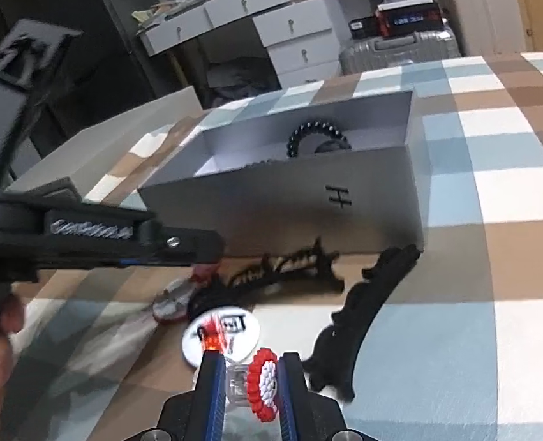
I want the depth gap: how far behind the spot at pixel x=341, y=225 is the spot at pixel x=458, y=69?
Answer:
25.1 cm
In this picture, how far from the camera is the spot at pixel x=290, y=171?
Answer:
21.2 cm
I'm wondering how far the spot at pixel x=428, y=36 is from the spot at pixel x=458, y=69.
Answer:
98.5 cm
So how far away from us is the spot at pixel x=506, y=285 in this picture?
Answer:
16.7 cm
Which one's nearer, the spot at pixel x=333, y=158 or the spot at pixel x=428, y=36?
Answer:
the spot at pixel x=333, y=158
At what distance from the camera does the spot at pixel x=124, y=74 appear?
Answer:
200.0 cm
